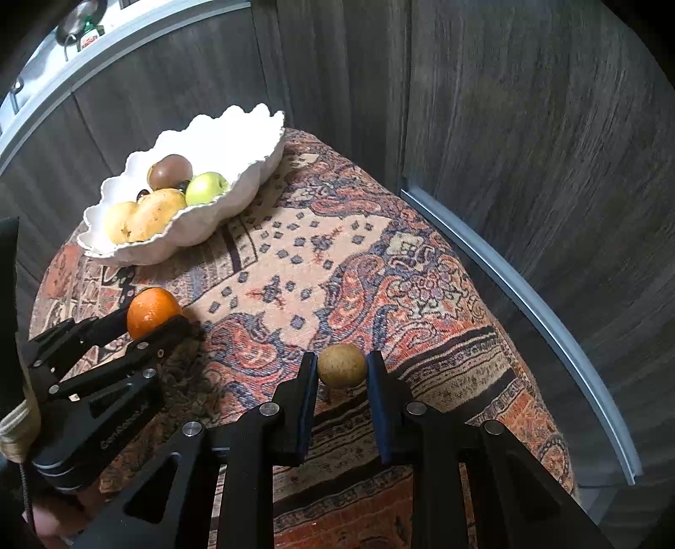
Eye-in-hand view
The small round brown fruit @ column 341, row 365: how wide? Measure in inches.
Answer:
0.8 inches.
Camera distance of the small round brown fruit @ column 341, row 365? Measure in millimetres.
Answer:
107 millimetres.
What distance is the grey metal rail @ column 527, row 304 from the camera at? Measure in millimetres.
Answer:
240 millimetres.
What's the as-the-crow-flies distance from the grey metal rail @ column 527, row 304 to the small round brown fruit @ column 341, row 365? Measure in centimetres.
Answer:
24.8 centimetres.
